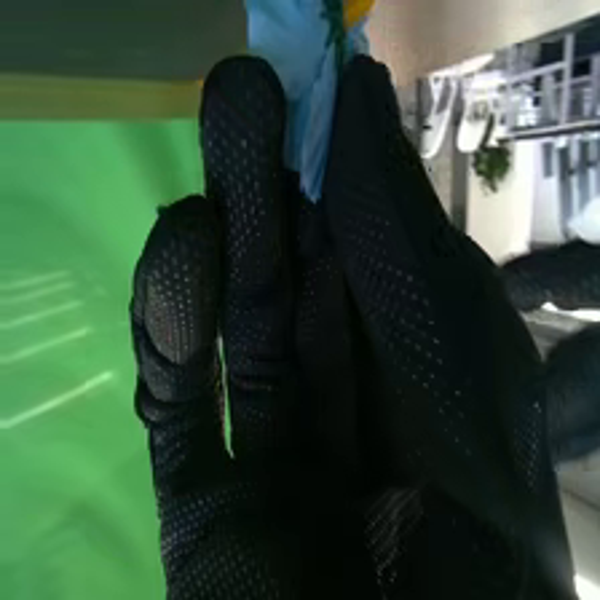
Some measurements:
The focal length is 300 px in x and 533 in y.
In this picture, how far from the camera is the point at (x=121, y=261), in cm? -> About 104.6 cm from the camera.
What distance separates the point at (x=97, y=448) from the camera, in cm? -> I'd estimate 103.0 cm.
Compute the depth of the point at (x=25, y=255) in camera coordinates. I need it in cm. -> That's 87.2 cm.
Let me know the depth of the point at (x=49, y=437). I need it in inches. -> The camera is 36.9 in from the point at (x=49, y=437).
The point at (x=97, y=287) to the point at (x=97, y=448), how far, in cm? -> Around 31.2 cm, point to point.
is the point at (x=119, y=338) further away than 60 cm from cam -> Yes.
